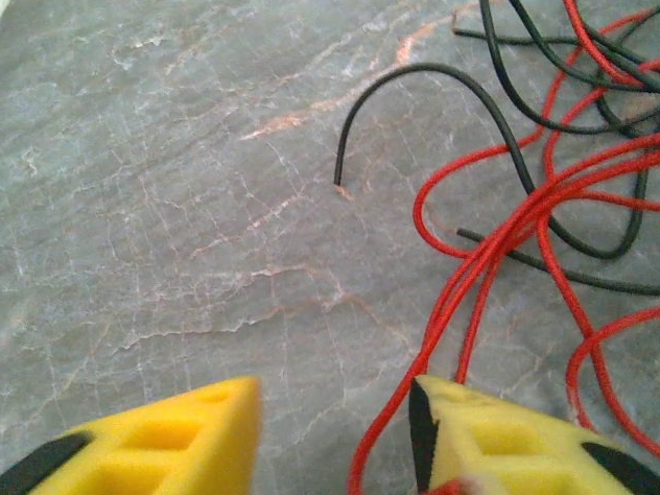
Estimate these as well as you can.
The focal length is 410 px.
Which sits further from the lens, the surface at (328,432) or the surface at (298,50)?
The surface at (298,50)

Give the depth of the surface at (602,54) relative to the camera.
Roughly 0.178 metres

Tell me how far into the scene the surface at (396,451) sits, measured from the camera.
Roughly 0.142 metres

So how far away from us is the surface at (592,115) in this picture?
Roughly 0.184 metres

